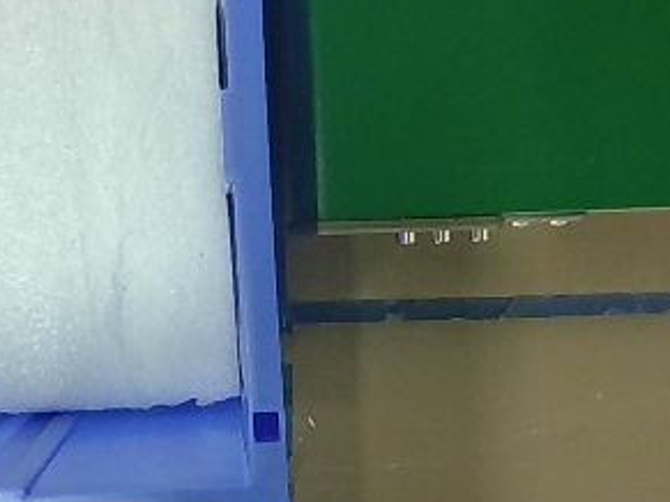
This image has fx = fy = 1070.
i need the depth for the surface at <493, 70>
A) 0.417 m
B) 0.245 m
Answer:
A)
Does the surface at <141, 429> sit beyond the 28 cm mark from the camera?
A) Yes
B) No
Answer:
A)
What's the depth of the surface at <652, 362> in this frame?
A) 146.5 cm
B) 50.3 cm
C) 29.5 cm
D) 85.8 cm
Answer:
B)
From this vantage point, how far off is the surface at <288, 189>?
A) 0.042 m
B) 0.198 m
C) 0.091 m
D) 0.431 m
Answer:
D)
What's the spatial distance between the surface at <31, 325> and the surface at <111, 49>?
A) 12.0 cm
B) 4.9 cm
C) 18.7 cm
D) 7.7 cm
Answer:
A)
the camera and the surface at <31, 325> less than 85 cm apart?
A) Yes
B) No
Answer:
A)
